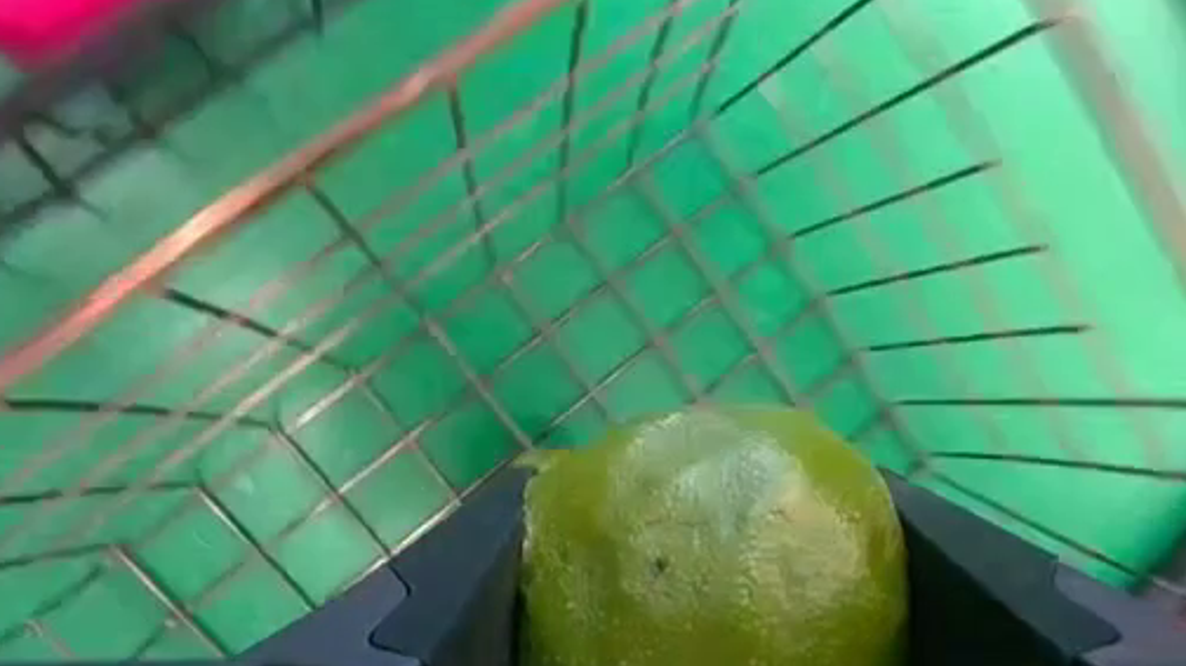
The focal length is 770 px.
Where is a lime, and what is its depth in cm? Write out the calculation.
Pixel: (716, 570)
Opposite edges: (523, 593), (904, 593)
Span in the image = 904 - 523 = 381 px
True span ≈ 4.2 cm
Distance = focal length × true span / span in the image = 770 × 4.2 / 381 = 8.5 cm
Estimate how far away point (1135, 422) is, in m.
0.323
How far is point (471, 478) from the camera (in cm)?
25.7
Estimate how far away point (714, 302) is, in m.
0.273
